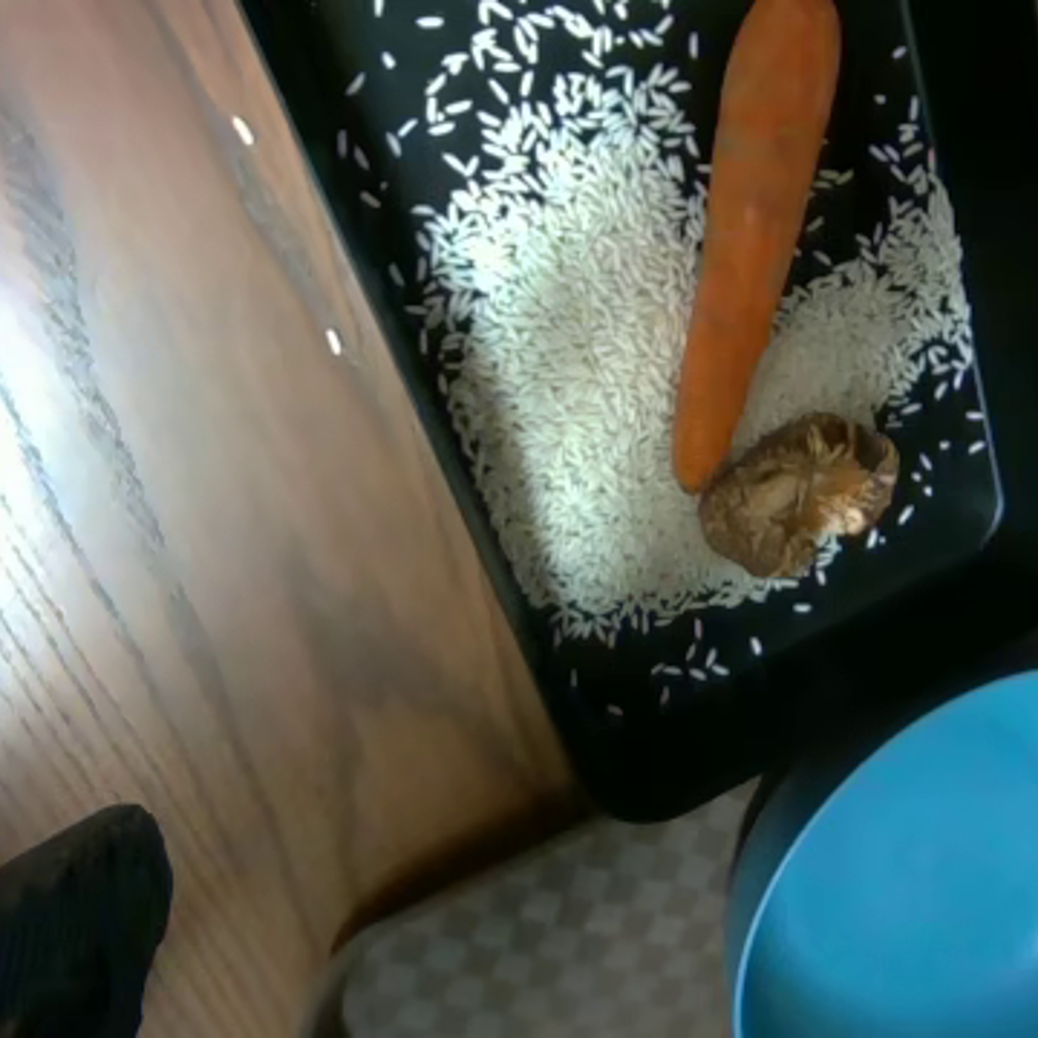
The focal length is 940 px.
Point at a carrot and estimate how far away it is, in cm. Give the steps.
Position in the image: (788, 47)
Opposite edges: (708, 233), (792, 253)
Apparent size = √((792 - 708)² + (253 - 233)²) = 86 px
True size ≈ 2.3 cm
Distance from the camera = focal length · true size / apparent size = 940 · 2.3 / 86 = 25.1 cm
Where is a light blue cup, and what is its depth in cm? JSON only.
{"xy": [889, 921], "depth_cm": 37.2}
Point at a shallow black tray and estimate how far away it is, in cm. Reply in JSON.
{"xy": [929, 601], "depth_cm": 32.6}
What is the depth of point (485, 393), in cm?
26.1
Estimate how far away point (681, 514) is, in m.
0.291
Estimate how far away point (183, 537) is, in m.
0.251
